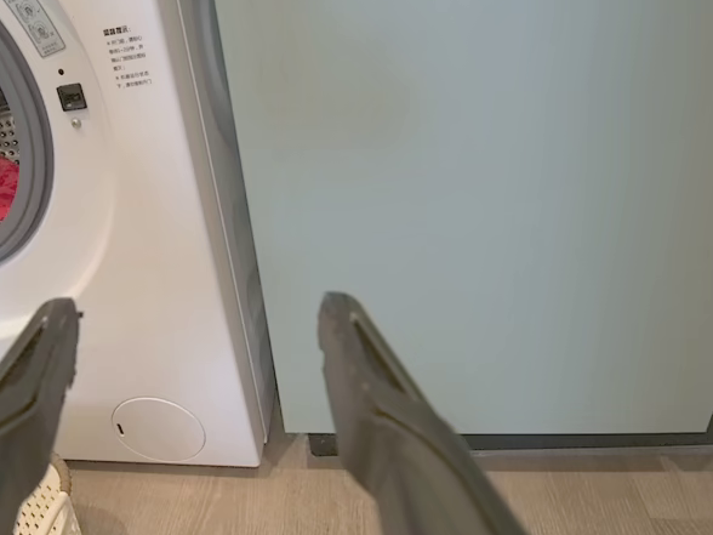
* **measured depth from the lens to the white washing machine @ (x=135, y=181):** 47.8 centimetres
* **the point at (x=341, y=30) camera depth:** 43.0 centimetres
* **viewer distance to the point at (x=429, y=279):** 56.1 centimetres
